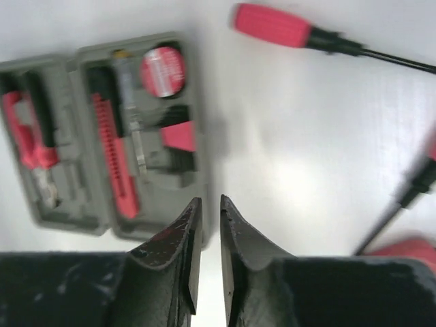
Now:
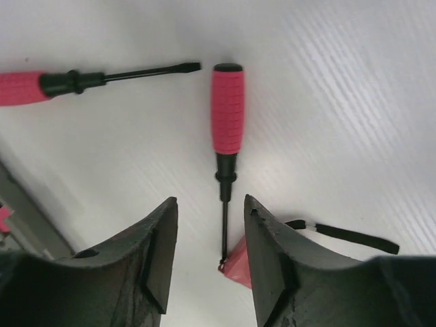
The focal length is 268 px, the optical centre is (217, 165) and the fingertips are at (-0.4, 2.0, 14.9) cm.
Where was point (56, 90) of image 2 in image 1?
[316, 43]
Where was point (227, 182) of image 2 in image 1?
[418, 190]
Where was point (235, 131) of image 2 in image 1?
out of view
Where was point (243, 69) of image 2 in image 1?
out of view
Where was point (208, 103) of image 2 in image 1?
out of view
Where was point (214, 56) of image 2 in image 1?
out of view
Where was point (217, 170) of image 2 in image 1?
[419, 176]
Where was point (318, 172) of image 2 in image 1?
out of view
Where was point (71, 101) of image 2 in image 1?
[318, 57]
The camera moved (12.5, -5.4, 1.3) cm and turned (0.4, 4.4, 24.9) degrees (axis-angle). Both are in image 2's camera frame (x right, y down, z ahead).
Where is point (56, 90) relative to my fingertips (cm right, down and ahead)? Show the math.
Match in image 1: (316, 43)
Lens distortion: small
With the camera's turn undone = (316, 43) rotated by (-0.4, -4.4, -24.9) degrees = (235, 22)
Parallax in x = 235 - 56 = 179 px
Pixels from centre = 235 - 217 = 18 px
Depth = (focal length · move right - pixels from centre · move ahead) / parallax = (268 · 12.5 - 18 · 1.3) / 179 = (3350 - 23.4) / 179 = 3326.6 / 179 = 18.6 cm
Right of the camera ≈ -11.4 cm
Down from the camera ≈ -5.3 cm
From the fingertips = (right, down, depth) - fingertips = (-11.4, -5.3, 18.6) - (-0.4, 2.0, 14.9) = (-11.0, -7.3, 3.7) cm
If I closed now, would that point be between the fingertips? no
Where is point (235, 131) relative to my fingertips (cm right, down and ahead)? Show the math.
Match in image 1: out of view, so can't triangulate
Estimated depth ≈ 17.3 cm
Right of the camera = (x - centre x) · depth / focal length = (235 - 217) · 17.3 / 268 = 1.2 cm
Down from the camera = (y - centre y) · depth / focal length = (131 - 165) · 17.3 / 268 = -2.2 cm
From the fingertips = (right, down, depth) - fingertips = (1.2, -2.2, 17.3) - (-0.4, 2.0, 14.9) = (1.6, -4.2, 2.4) cm
If I closed now, would that point be between the fingertips? no
